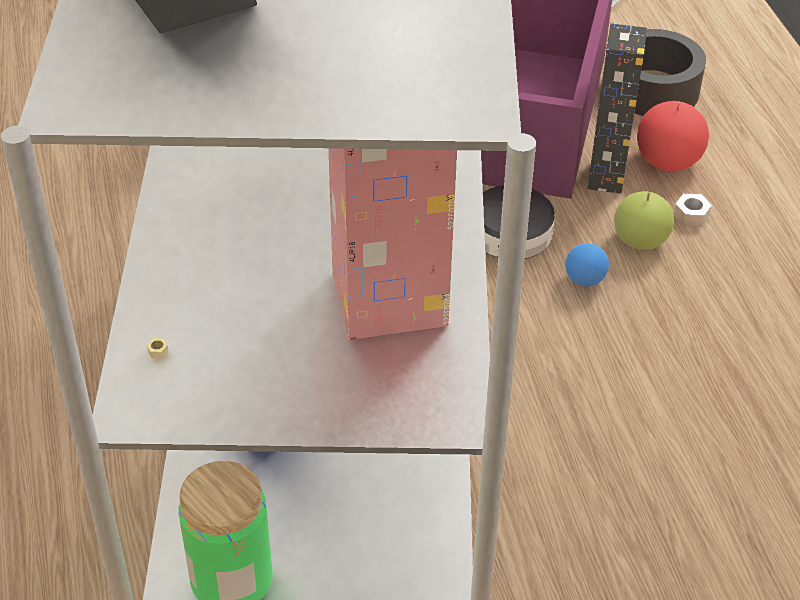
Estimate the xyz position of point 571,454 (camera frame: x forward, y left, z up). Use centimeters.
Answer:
(127.0, -15.3, -13.8)

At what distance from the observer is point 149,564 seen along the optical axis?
46.30 inches

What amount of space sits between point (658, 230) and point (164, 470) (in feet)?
1.782

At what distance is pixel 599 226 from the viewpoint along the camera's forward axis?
1.483m

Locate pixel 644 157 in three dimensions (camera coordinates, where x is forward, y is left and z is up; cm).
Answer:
(153.5, -26.4, 15.4)

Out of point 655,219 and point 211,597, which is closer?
point 211,597

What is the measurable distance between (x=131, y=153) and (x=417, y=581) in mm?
634

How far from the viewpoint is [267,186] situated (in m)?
1.119

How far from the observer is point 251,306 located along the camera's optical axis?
102.6cm

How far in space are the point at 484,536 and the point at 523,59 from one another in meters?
0.829

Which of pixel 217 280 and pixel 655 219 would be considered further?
pixel 655 219

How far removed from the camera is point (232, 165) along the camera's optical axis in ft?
3.730

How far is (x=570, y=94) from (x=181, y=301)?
2.437 ft

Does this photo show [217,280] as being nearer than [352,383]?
No

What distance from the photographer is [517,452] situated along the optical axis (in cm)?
127.1

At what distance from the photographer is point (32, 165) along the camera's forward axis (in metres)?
0.764

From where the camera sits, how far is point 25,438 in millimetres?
1276
